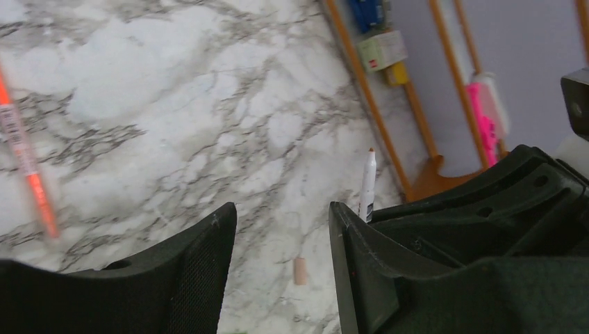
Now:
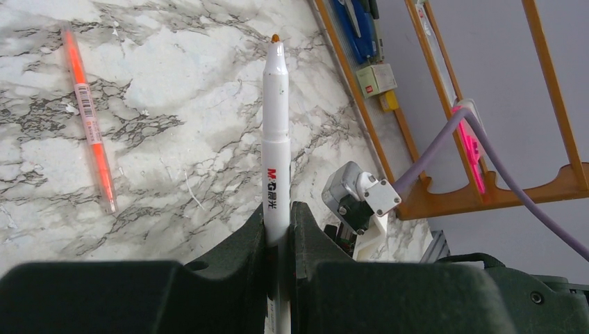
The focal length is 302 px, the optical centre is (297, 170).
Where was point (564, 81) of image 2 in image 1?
out of view
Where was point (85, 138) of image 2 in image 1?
[17, 168]
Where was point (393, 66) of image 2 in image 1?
[403, 32]
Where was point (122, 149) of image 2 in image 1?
[68, 174]
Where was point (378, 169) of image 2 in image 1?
[383, 152]
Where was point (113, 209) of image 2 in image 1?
[60, 245]
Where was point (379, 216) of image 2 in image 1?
moved
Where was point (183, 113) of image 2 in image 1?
[143, 120]
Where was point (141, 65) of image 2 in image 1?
[86, 70]
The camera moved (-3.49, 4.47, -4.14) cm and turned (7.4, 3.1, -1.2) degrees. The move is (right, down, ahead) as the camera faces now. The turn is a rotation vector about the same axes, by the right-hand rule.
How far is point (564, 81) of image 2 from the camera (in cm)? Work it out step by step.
Match in image 1: out of view, so can't triangulate
Estimated depth ~ 57.3 cm
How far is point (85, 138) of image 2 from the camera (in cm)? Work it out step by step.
Match in image 1: (17, 168)
Lens distortion: small
Without the rotation = (17, 168) rotated by (-7.4, -3.1, 1.2) degrees = (-17, 202)
Parallax in x = -17 - 85 = -102 px
Pixels from centre = -17 - 297 = -314 px
Depth = (focal length * move right - pixels from centre * move ahead) / parallax = (302 * (-3.49) - (-314) * (-4.14)) / (-102) = (-1053.98 - 1299.96) / (-102) = -2353.94 / (-102) = 23.1 cm
